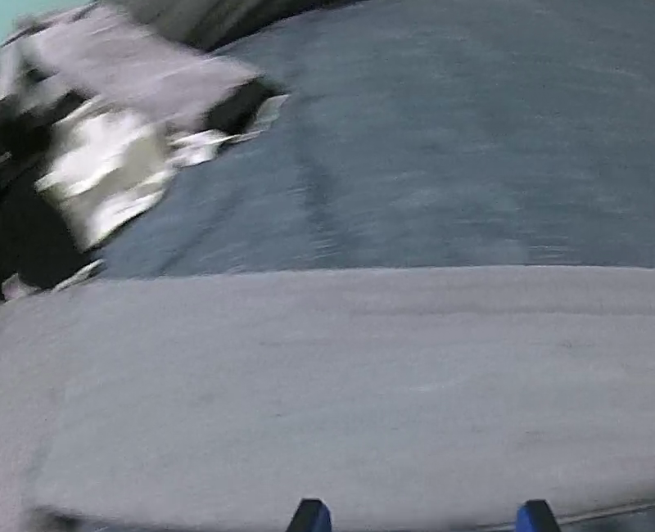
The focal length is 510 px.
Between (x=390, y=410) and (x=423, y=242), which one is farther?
(x=423, y=242)

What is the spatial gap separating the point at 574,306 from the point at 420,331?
71mm

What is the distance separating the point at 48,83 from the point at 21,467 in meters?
0.43

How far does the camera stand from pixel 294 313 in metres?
0.27

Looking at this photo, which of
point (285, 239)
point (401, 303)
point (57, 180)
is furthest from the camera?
point (57, 180)

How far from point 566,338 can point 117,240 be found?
0.41m

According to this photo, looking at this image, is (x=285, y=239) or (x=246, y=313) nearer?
(x=246, y=313)

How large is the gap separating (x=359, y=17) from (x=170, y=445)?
614 millimetres

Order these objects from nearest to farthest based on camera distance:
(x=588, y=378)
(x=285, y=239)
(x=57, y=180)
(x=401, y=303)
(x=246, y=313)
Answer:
1. (x=588, y=378)
2. (x=401, y=303)
3. (x=246, y=313)
4. (x=285, y=239)
5. (x=57, y=180)

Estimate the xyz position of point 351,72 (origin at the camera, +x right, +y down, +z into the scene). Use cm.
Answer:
(1.8, -21.1, 51.7)

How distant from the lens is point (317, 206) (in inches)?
14.29

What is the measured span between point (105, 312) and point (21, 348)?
114 millimetres

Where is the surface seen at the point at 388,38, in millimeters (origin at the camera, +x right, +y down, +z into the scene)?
(59, -274, 556)

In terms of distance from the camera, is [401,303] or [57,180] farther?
[57,180]

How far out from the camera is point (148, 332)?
1.017 ft

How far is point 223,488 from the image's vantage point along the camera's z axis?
0.20 meters

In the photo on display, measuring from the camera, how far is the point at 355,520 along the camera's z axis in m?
0.17

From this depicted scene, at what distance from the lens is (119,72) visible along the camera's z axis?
0.53 metres

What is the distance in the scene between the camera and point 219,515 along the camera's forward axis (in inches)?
7.69

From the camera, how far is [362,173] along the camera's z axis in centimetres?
37.0

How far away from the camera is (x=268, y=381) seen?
0.24 metres

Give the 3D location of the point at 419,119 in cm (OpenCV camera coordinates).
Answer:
(7.0, -12.2, 39.8)

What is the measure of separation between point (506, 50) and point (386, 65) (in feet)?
0.41
